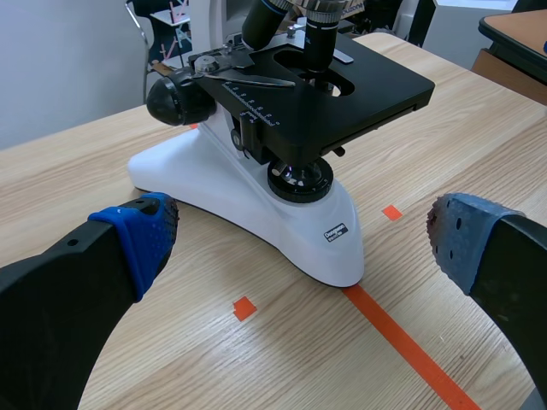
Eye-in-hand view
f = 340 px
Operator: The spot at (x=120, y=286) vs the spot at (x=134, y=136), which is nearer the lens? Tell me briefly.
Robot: The spot at (x=120, y=286) is in front.
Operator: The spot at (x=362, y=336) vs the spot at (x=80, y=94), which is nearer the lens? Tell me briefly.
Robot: The spot at (x=362, y=336) is in front.
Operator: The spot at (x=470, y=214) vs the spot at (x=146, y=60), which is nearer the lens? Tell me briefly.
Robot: The spot at (x=470, y=214) is in front.
